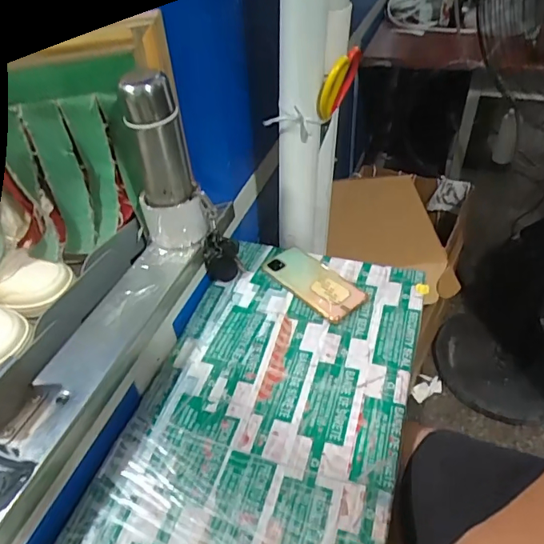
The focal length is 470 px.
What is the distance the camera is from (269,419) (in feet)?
1.86

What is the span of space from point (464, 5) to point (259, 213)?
4.449ft

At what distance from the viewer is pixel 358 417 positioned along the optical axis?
56.0 cm

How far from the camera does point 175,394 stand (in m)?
0.60

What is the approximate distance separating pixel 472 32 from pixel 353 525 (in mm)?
1798

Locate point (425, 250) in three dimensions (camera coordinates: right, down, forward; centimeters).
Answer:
(50.8, -7.3, 156.0)

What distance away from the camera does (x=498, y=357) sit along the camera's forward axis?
1.34 metres

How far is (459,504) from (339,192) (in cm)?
93.8

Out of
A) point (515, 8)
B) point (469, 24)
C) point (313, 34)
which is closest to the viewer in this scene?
point (313, 34)

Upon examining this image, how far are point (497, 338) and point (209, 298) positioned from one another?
987mm

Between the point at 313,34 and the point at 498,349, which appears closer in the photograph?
the point at 313,34

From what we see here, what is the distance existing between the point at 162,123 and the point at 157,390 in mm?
339

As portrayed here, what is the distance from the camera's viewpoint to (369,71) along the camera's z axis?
1.65 meters

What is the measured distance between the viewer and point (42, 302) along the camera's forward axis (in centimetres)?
63.9

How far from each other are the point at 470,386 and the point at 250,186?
91.8 cm

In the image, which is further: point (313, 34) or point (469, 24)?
point (469, 24)

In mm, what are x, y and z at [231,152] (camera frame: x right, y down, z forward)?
(-67, -199, 782)

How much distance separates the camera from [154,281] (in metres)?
0.68

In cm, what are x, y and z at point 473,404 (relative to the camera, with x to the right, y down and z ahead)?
(55.8, 36.7, 130.6)

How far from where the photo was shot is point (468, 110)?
155.9cm

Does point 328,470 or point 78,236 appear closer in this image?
point 328,470

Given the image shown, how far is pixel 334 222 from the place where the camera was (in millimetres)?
1425

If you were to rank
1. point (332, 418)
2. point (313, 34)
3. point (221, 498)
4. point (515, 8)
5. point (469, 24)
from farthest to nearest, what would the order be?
point (469, 24) → point (515, 8) → point (313, 34) → point (332, 418) → point (221, 498)
